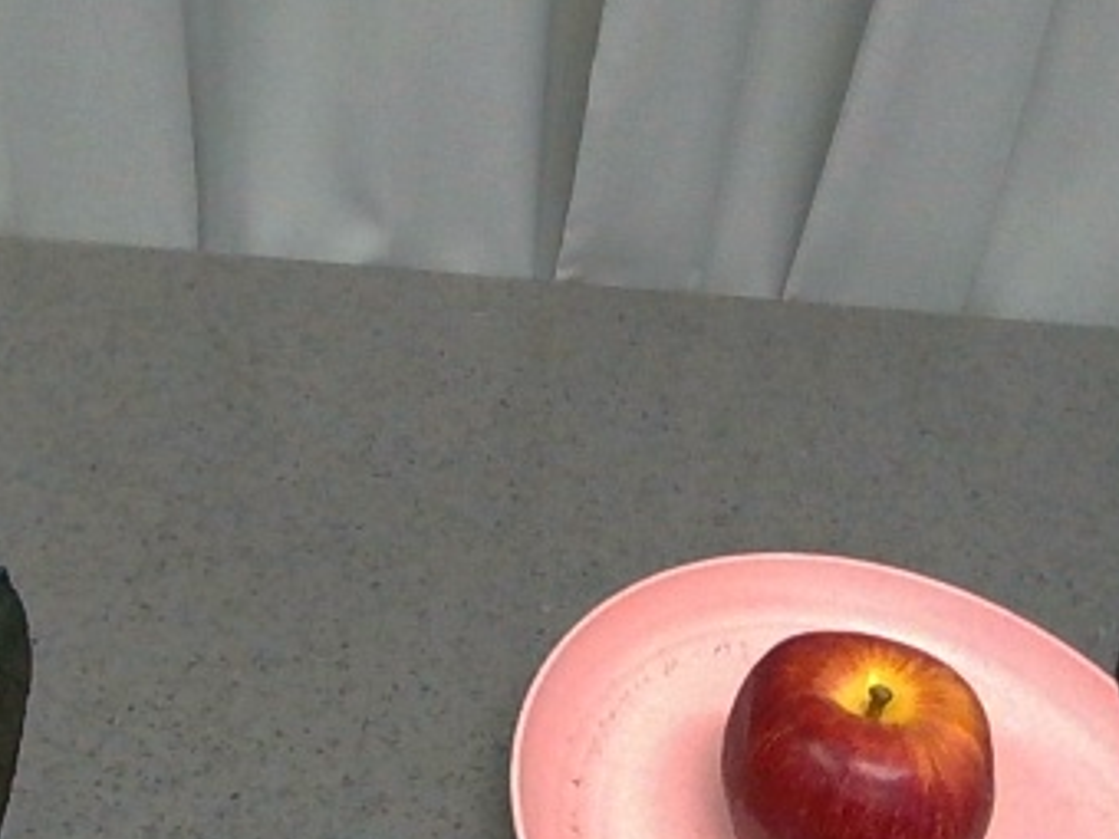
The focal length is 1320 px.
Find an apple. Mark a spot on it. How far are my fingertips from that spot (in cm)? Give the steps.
Where the fingertips would meet: pixel (575, 618), depth ≈ 10.2 cm
Apple: pixel (857, 738), depth ≈ 36.4 cm
Forward = object depth − fingertip depth = 36.4 − 10.2 = 26.2 cm
Right of the fingertips ≈ 10.5 cm
Down from the fingertips ≈ 8.1 cm
Straight-line distance = √(forward² + right² + down²) = √(26.2² + 10.5² + 8.1²) = 29.4 cm
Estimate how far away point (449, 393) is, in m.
0.630
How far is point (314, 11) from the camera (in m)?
0.661
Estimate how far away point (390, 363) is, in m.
0.649
